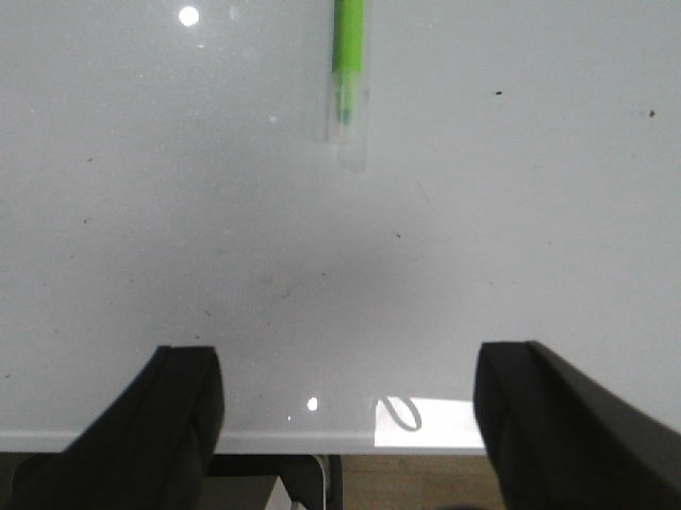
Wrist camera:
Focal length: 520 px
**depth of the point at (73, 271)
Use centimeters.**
27.1cm

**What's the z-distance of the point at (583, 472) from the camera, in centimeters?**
7.6cm

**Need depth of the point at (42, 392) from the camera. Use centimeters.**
26.4cm

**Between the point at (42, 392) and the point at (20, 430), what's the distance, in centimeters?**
2.1cm

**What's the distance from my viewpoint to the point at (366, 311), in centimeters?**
27.0cm

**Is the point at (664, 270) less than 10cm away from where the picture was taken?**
no

